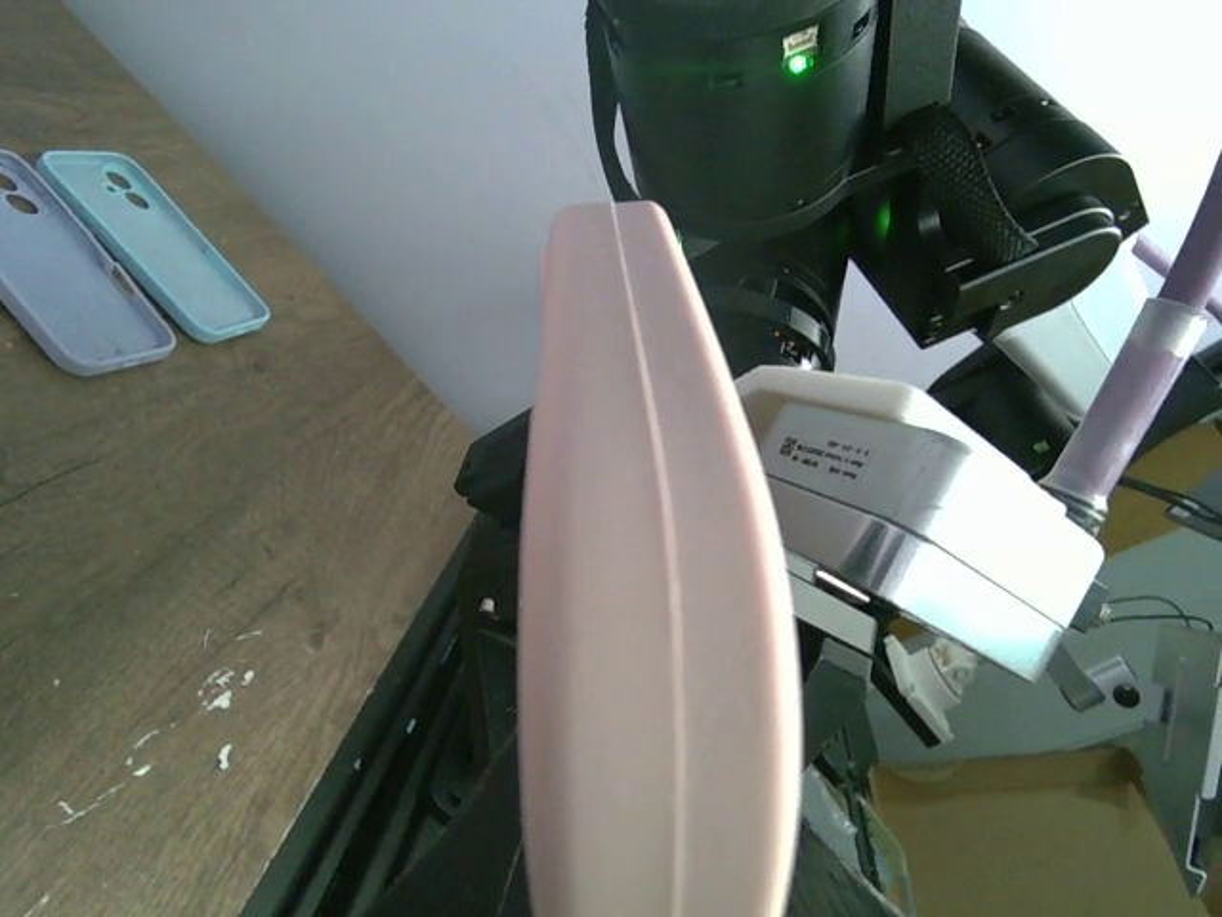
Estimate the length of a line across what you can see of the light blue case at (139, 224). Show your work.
True span ≈ 16.0 cm
Edges: (72, 151), (239, 333)
Span in pixels = √((239 - 72)² + (333 - 151)²) = 247 px
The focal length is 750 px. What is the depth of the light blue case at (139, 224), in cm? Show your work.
Distance = focal length · true span / span in pixels = 750 · 16.0 / 247 = 48.6 cm
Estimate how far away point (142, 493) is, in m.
0.396
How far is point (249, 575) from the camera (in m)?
0.420
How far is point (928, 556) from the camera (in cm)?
9.6
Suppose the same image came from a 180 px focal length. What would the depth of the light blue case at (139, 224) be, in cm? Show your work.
Distance = focal length · true span / span in pixels = 180 · 16.0 / 247 = 11.7 cm
